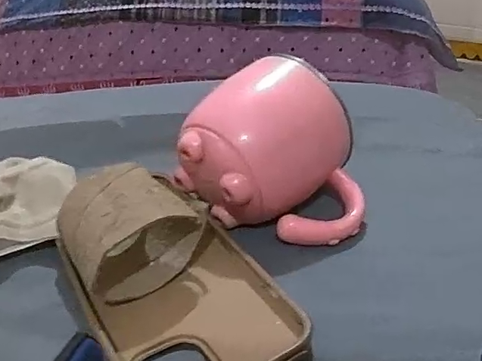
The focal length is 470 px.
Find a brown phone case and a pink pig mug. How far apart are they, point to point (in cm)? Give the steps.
Brown phone case: pixel (222, 307), depth ≈ 19.0 cm
Pink pig mug: pixel (269, 136), depth ≈ 21.4 cm
Offset across the image ≈ 7.6 cm
Depth offset = 21.4 − 19.0 = 2.4 cm
Distance = √(offset across the image² + depth offset²) = √(7.6² + 2.4²) = 8.0 cm
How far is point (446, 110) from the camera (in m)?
0.36
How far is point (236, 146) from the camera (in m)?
0.21
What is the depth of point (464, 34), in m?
2.29
